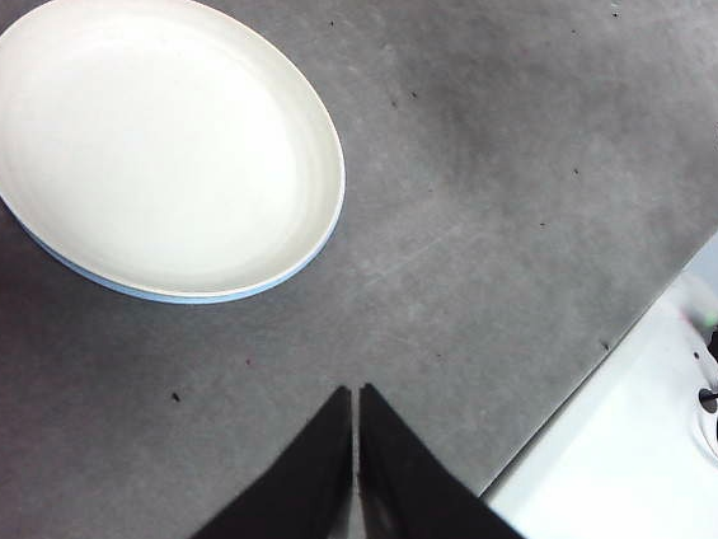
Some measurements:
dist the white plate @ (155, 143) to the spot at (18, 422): 0.174 meters
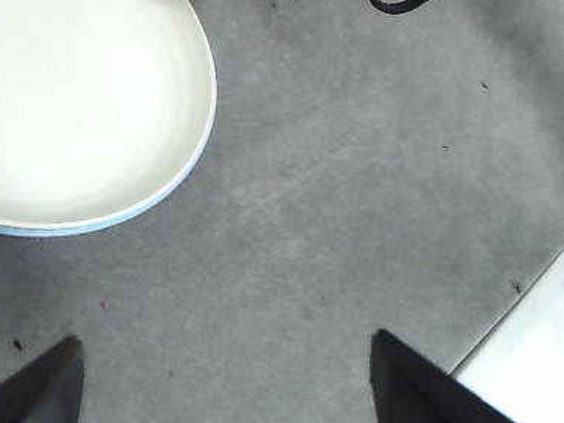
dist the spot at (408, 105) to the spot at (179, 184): 0.197 meters
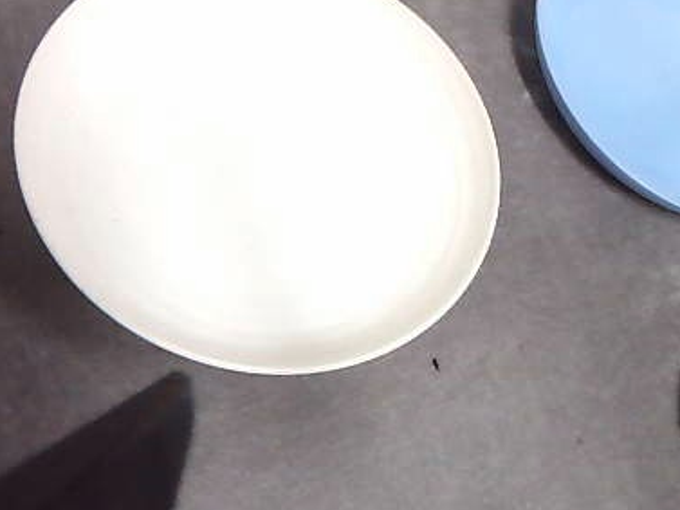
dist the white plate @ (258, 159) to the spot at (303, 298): 0.068 meters
